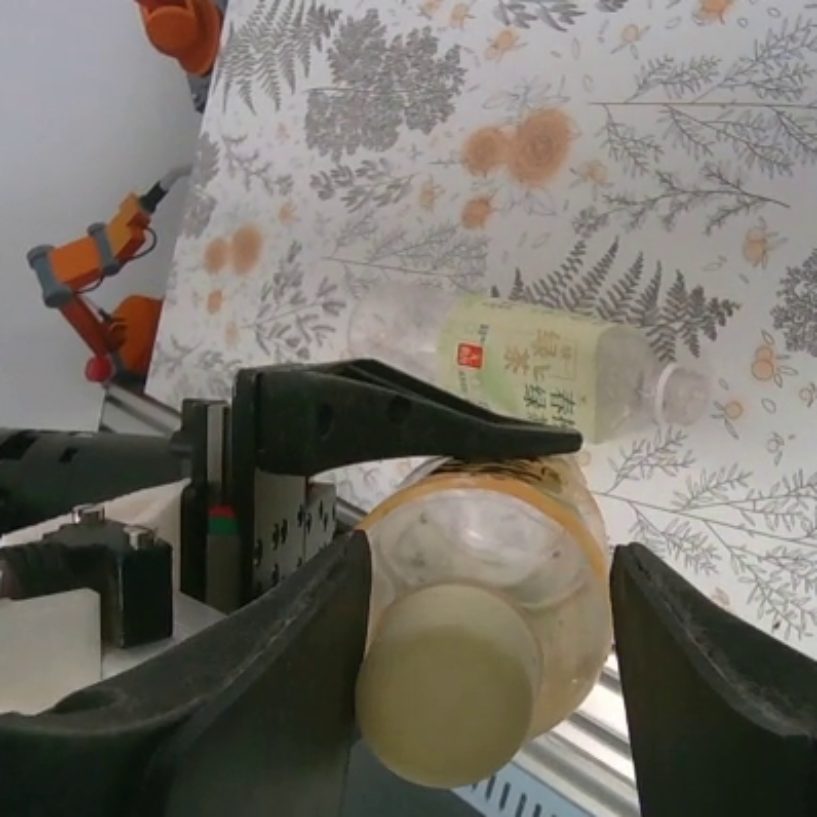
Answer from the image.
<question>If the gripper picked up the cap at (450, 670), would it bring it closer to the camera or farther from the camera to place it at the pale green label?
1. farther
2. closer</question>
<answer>1.</answer>
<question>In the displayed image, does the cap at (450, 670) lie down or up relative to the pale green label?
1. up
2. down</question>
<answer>2.</answer>
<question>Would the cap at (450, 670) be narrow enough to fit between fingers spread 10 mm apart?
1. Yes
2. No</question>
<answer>2.</answer>
